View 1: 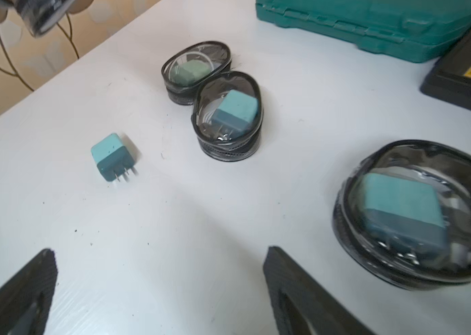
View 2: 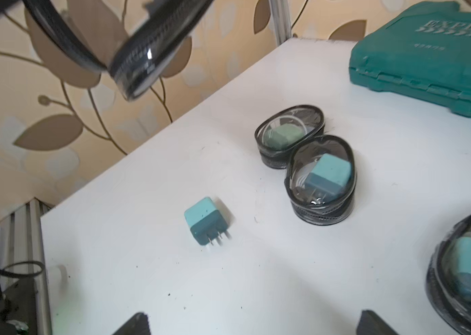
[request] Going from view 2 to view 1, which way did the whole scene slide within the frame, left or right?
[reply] Left
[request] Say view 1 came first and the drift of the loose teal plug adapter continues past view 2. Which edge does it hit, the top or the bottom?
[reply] The bottom
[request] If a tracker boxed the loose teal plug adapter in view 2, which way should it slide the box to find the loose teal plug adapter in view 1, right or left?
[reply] Left
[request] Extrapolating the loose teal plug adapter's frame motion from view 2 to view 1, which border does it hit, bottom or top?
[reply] Top
